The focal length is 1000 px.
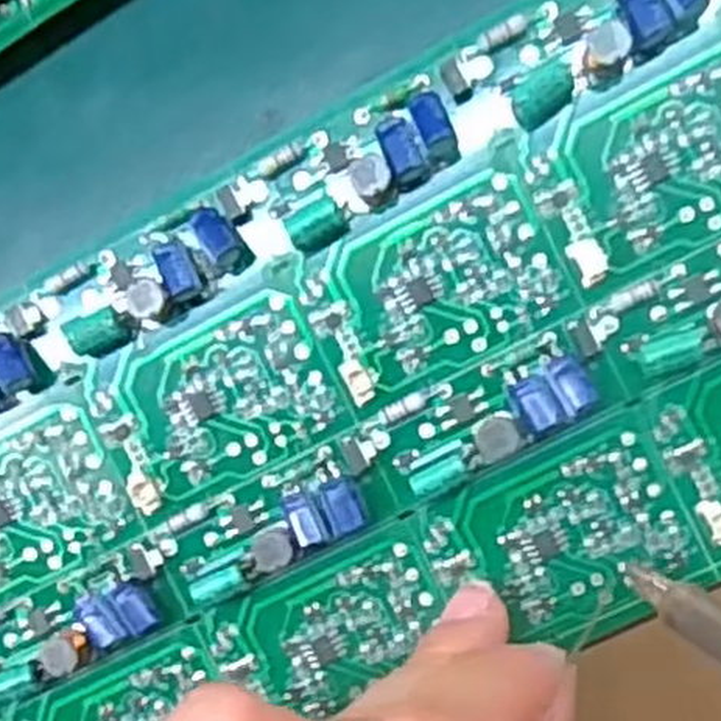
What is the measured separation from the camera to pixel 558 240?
0.181 meters

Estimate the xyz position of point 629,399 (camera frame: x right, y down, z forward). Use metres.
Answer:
(0.048, 0.007, 0.178)

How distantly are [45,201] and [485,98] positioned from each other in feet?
0.296

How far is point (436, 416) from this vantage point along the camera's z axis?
183 millimetres

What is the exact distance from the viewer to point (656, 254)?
17.9 cm

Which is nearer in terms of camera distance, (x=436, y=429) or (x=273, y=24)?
(x=436, y=429)

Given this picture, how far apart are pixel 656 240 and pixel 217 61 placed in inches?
3.64

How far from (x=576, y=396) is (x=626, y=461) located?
0.016 metres

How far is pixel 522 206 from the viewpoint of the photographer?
18.3 cm

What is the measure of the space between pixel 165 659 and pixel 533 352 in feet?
0.296

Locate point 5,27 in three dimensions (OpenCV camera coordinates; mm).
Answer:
(-68, -63, 203)

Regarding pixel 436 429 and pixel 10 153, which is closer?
pixel 436 429

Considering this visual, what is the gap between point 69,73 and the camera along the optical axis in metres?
0.209

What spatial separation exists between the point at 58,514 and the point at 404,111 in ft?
0.325

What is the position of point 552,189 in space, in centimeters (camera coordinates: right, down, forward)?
(3.4, -2.9, 18.2)

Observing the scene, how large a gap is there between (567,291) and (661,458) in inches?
1.34

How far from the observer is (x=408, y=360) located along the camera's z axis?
184 mm

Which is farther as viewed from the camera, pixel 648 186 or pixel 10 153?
pixel 10 153

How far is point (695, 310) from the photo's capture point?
0.178 metres

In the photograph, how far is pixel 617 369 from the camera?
0.179 metres

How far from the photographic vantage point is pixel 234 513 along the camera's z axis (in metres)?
0.187
